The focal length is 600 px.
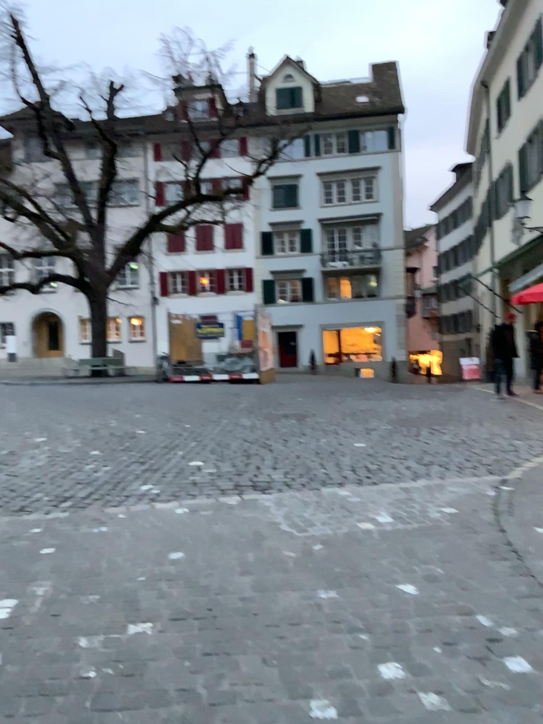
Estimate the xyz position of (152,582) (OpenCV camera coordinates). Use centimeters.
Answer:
(-63, 123, 325)

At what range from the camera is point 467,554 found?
11.8ft

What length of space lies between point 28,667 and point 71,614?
0.47 m

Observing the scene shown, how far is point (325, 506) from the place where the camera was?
4578 millimetres

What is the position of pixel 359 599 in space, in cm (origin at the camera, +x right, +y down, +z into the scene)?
(44, 122, 301)

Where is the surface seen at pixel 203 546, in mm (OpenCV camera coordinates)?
(-419, 1204, 3797)

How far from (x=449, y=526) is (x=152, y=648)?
2.27 metres

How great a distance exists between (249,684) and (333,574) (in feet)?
3.75

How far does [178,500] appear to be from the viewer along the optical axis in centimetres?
478

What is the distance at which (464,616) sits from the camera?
111 inches

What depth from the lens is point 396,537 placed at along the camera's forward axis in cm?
390

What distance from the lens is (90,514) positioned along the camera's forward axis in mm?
4461

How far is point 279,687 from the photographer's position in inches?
89.0

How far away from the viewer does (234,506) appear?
463cm

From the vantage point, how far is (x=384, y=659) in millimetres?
2467
